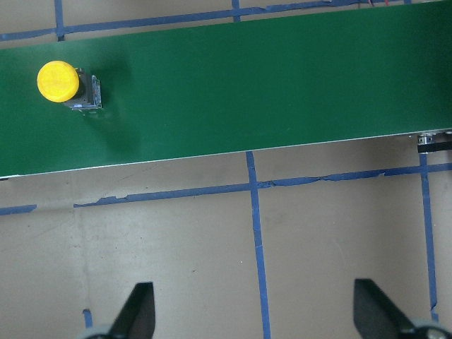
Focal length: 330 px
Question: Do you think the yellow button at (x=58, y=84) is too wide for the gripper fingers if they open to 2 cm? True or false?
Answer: true

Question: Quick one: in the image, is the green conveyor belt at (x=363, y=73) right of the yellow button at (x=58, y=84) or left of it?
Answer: right

